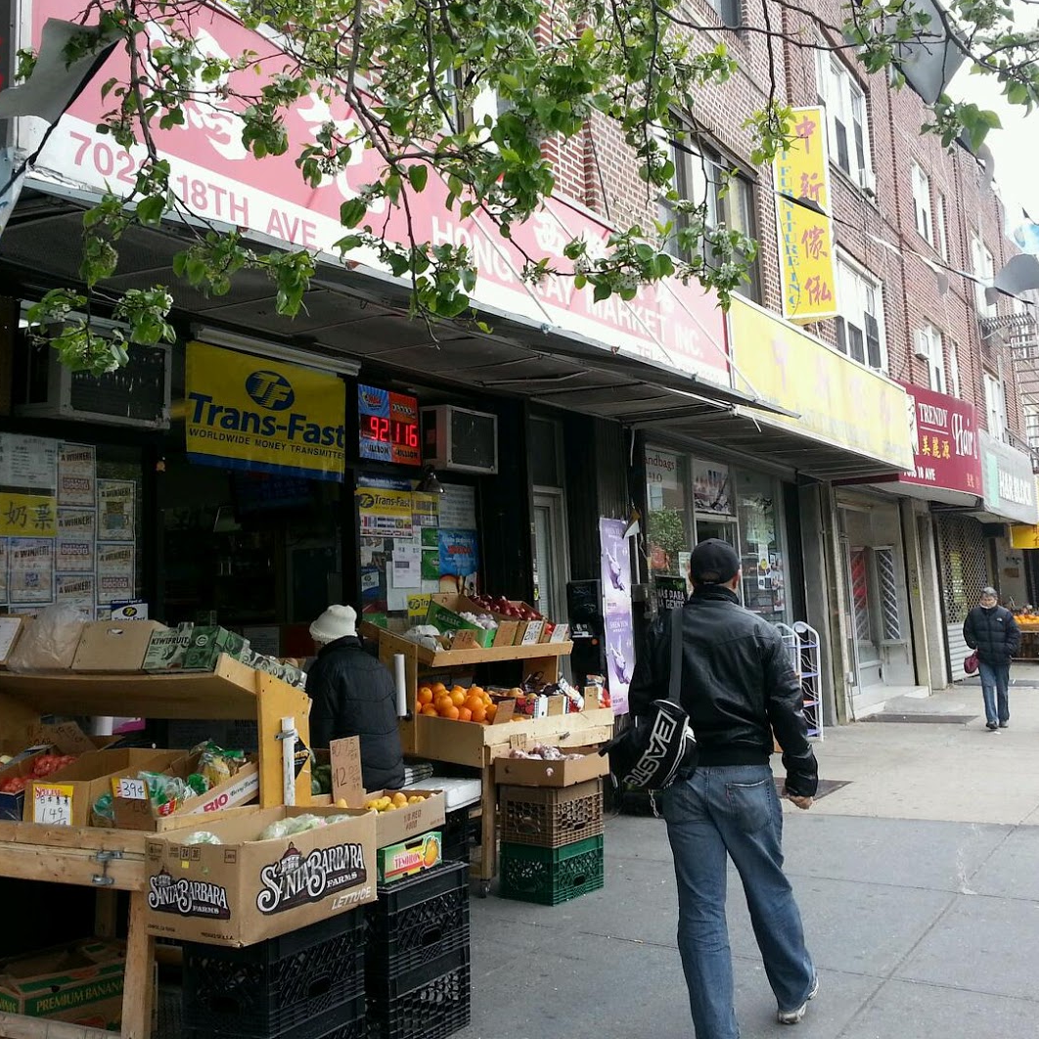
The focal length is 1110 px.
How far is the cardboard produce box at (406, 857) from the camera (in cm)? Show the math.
Endpoints: (378, 868), (442, 846)
True size ≈ 29.7 cm
Apparent size = √((442 − 378)² + (868 − 846)²) = 68 px
Depth = focal length × true size / apparent size = 1110 × 29.7 / 68 = 484.8 cm
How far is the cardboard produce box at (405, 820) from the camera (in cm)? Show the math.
Endpoints: (366, 806), (446, 806)
True size ≈ 35.3 cm
Apparent size = 446 − 366 = 80 px
Depth = focal length × true size / apparent size = 1110 × 35.3 / 80 = 489.8 cm
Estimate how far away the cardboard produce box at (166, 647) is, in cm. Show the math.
Endpoints: (141, 669), (190, 627)
True size ≈ 28.1 cm
Apparent size = √((190 − 141)² + (669 − 627)²) = 65 px
Depth = focal length × true size / apparent size = 1110 × 28.1 / 65 = 479.9 cm
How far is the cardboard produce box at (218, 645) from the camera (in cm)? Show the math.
Endpoints: (184, 651), (251, 651)
True size ≈ 29.1 cm
Apparent size = 251 − 184 = 67 px
Depth = focal length × true size / apparent size = 1110 × 29.1 / 67 = 482.1 cm
